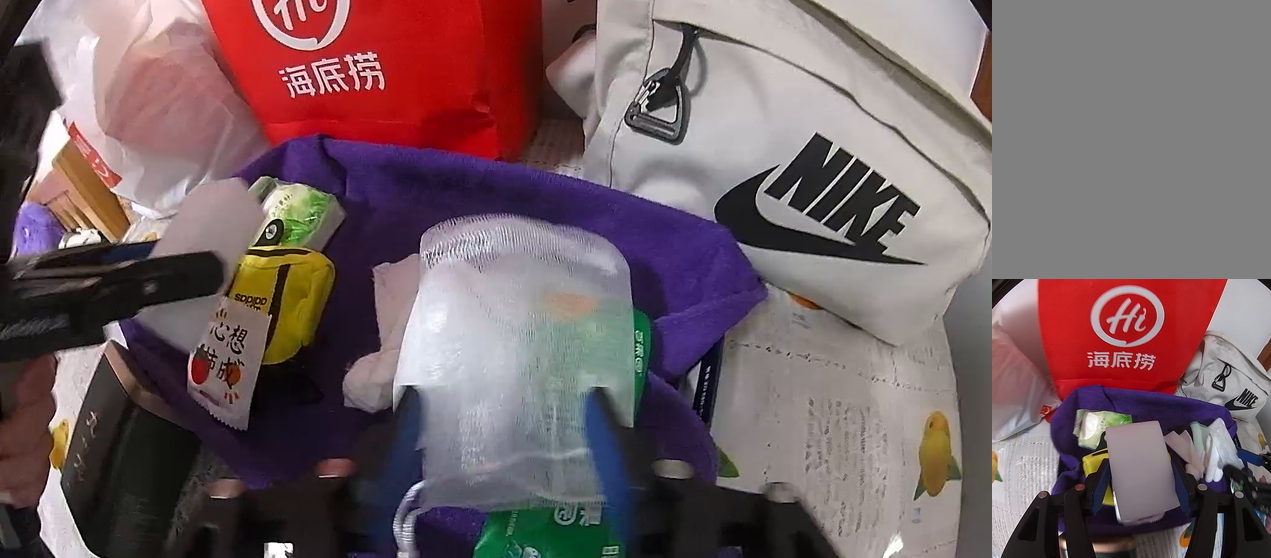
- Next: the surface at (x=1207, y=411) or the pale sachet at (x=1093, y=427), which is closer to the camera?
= pale sachet at (x=1093, y=427)
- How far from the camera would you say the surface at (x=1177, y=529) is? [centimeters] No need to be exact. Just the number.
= 14
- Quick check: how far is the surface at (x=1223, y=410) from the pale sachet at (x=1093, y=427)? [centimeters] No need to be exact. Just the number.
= 28
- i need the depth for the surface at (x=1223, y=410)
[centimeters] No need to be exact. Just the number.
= 25
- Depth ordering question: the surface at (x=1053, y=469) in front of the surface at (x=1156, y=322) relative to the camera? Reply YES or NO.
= NO
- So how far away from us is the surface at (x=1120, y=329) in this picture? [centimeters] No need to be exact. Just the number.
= 13
